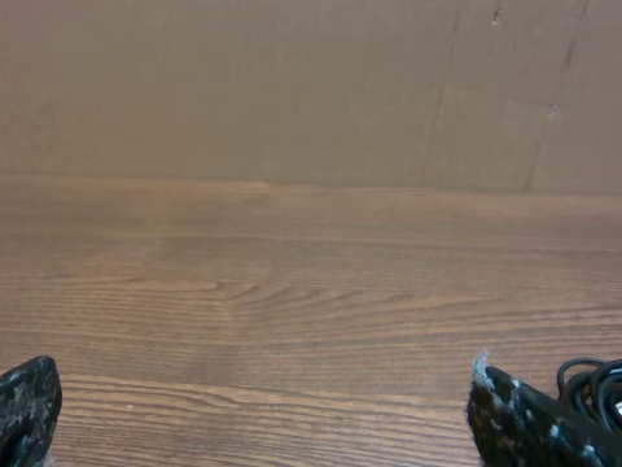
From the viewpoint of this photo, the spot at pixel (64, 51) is 0.537 m away.
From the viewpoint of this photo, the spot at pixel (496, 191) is 0.623 m away.
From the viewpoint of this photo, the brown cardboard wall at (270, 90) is 0.563 m away.
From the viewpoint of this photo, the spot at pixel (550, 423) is 0.074 m away.
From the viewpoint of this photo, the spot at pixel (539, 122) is 0.589 m away.
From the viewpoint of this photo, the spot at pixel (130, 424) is 0.266 m away.
